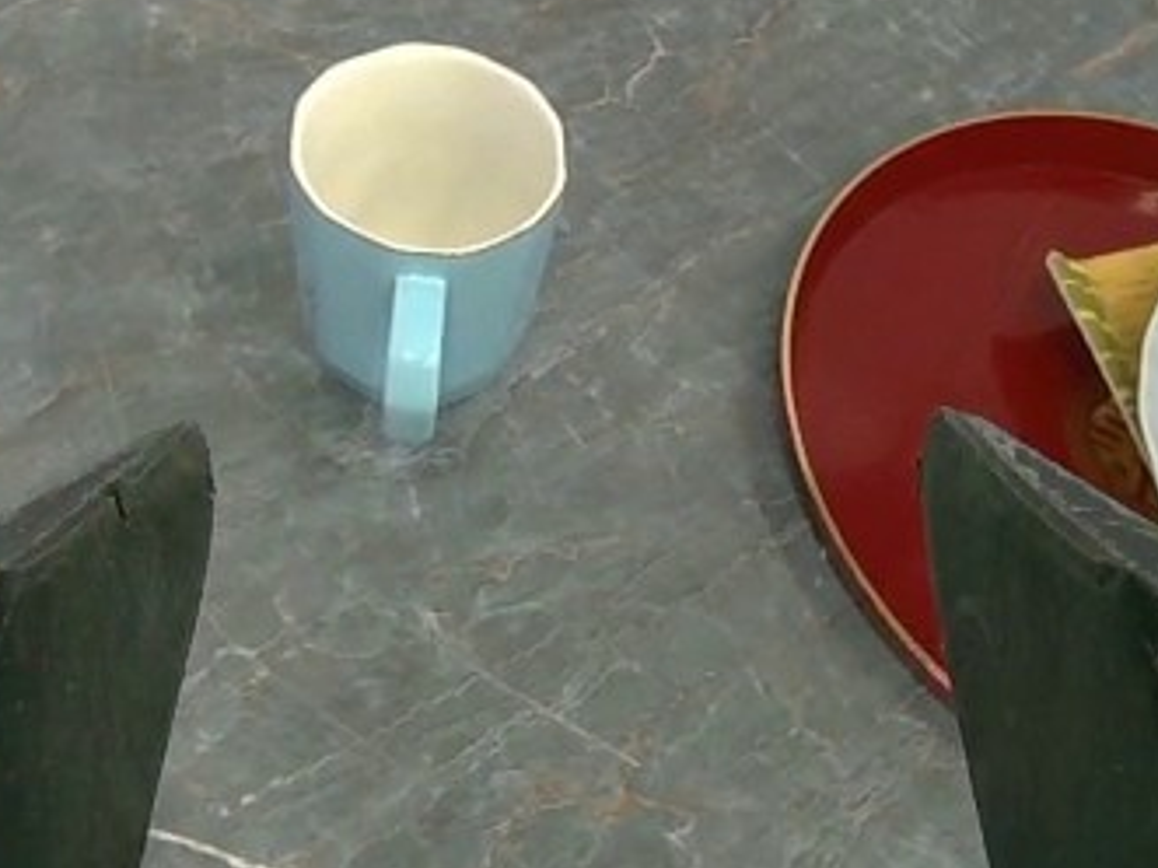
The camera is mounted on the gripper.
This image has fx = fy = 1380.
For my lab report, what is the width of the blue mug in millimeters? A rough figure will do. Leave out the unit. 76
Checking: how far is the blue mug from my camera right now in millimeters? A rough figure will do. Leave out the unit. 445
